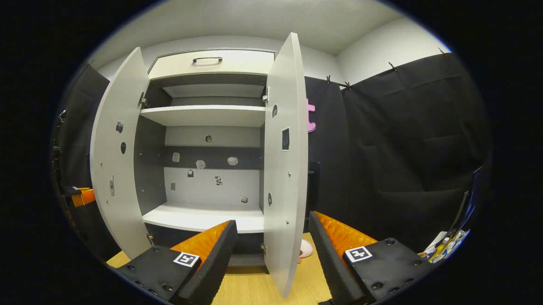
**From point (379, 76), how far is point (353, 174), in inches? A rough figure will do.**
I get 36 in.

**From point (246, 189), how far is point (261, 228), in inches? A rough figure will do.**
I get 11 in.

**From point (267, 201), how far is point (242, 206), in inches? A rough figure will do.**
I get 14 in.

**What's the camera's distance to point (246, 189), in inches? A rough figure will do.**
Point (246, 189) sits about 28 in away.

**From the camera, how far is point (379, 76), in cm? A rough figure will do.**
Around 77 cm.

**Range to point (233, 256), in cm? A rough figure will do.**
50 cm.

